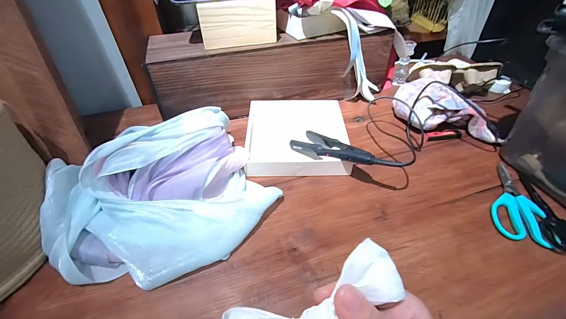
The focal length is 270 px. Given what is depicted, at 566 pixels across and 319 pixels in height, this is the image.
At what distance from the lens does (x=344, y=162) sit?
50.0 centimetres

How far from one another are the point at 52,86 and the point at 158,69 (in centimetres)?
17.2

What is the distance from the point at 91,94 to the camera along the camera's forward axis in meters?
0.714

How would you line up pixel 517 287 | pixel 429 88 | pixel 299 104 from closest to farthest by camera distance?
pixel 517 287
pixel 429 88
pixel 299 104

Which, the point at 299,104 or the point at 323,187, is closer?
the point at 323,187

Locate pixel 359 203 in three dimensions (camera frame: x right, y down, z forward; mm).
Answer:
(133, 77, 470)

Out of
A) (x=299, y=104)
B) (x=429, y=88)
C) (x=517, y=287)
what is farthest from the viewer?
(x=299, y=104)

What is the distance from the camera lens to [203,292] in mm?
366

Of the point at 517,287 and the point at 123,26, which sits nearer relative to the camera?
the point at 517,287

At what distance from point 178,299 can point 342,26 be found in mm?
594

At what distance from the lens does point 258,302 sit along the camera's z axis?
360mm

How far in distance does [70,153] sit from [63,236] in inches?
7.71

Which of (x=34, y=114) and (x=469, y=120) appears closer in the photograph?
(x=34, y=114)

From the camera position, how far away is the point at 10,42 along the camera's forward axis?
407mm

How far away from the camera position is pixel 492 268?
38.7cm

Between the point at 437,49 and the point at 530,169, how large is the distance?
1.979 feet

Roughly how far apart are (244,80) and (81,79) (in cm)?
43.6

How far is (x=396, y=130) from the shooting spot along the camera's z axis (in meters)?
0.628

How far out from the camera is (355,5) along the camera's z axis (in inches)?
22.55

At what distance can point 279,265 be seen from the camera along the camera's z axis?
0.393 metres

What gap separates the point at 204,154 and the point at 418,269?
376 mm

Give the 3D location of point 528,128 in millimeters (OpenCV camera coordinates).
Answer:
(438, -55, 483)

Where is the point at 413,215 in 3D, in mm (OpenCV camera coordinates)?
(218, 93, 449)
